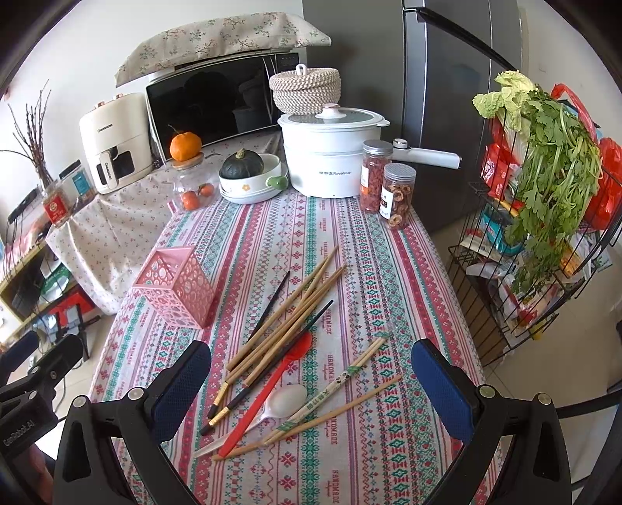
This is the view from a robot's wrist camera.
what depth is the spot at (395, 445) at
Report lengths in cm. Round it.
19 centimetres
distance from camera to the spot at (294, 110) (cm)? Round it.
45 centimetres
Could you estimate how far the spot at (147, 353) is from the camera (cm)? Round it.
28 centimetres
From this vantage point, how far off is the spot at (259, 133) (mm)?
642 millimetres
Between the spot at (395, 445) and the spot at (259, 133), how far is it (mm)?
803 millimetres
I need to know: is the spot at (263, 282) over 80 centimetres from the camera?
no
